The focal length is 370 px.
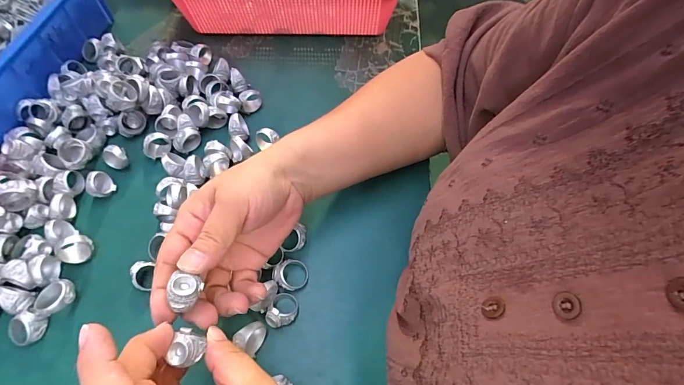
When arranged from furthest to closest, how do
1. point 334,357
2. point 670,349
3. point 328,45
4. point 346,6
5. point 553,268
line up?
point 328,45, point 346,6, point 334,357, point 553,268, point 670,349

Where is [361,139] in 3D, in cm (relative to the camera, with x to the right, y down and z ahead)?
(1.6, -4.3, 30.2)

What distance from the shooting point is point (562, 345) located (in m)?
0.169

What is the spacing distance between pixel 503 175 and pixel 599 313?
0.088m

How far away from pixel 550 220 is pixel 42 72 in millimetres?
492

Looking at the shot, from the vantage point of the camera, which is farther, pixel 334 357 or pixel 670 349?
pixel 334 357

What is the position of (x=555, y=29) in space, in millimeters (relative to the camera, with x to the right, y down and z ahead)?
(130, -99, 223)

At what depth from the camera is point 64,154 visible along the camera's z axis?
0.361 metres

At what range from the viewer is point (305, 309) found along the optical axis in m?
0.305

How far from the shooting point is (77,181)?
353 mm

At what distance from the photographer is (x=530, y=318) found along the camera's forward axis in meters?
0.185

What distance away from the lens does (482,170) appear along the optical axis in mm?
236

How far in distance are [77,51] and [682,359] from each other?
0.571m

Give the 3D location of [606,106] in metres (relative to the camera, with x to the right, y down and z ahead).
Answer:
(0.137, -0.044, 0.189)

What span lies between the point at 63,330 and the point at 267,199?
206 mm

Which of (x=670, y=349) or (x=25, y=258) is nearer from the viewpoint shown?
(x=670, y=349)

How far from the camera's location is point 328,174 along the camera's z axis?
298 mm

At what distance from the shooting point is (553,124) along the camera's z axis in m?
0.207

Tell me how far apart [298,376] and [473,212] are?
18.0cm

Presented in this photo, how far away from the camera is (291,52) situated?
454 millimetres

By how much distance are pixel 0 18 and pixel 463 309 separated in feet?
1.753

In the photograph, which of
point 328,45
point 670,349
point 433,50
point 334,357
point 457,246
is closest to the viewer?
point 670,349

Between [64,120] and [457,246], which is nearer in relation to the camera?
[457,246]
